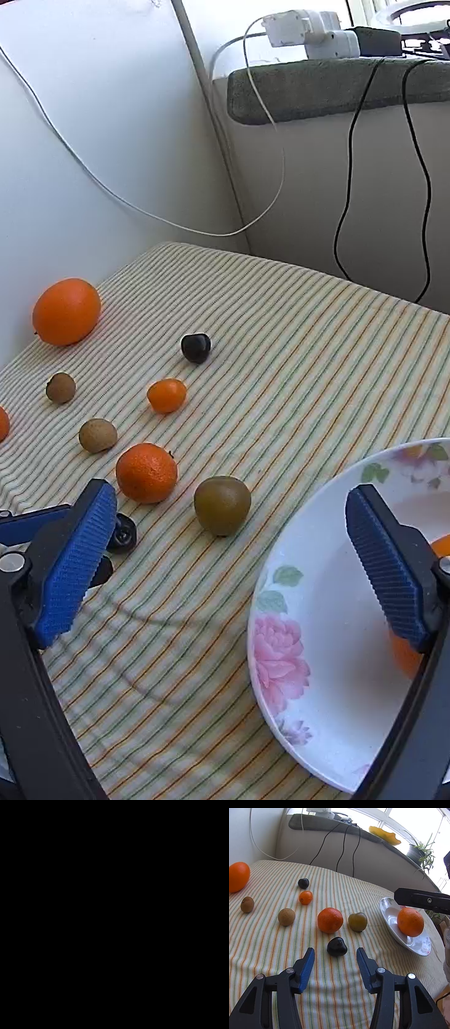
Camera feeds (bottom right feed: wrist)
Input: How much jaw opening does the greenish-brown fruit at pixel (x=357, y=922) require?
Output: 3.2 centimetres
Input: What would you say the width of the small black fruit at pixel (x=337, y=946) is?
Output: 2.4 centimetres
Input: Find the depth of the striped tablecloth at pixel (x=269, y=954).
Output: 10.7 centimetres
